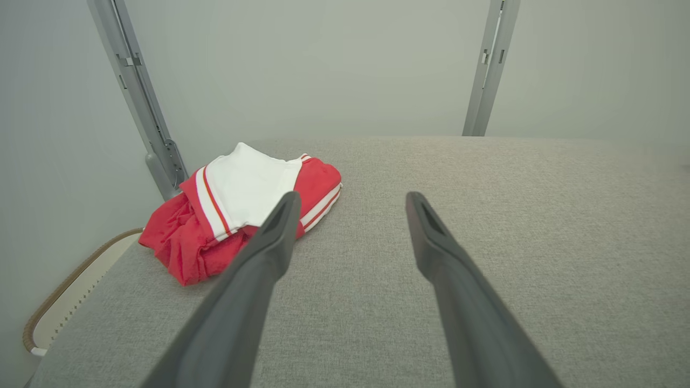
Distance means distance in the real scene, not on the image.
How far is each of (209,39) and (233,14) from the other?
0.098 metres

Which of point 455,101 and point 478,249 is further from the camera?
point 455,101

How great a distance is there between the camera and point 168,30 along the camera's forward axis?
0.703m

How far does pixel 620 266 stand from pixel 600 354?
0.339 feet

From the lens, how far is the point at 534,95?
2.517 feet

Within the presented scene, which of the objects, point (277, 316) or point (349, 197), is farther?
point (349, 197)

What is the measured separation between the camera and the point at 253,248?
76 mm

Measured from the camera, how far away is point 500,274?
0.803 ft

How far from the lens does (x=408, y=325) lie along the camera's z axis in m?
0.214

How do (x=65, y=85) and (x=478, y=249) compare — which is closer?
(x=478, y=249)

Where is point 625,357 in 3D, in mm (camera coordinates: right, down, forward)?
(219, 134, 189)

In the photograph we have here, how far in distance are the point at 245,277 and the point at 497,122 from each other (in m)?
0.930

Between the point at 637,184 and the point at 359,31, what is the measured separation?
2.152ft

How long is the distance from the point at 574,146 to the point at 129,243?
98.4cm

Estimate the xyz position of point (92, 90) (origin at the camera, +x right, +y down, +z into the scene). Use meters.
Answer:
(-0.577, -0.216, 0.572)

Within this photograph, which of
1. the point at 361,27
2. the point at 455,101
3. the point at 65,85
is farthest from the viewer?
the point at 455,101

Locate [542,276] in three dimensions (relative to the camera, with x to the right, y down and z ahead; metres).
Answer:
(0.185, 0.086, 0.241)

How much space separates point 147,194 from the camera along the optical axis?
74.5 cm

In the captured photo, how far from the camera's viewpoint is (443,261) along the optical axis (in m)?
0.074

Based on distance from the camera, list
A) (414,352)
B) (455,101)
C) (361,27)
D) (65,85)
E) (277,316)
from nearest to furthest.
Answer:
(414,352) → (277,316) → (65,85) → (361,27) → (455,101)

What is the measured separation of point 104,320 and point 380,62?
0.763 metres

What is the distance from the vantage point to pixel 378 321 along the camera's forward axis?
217mm

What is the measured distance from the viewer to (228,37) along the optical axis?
2.336 feet
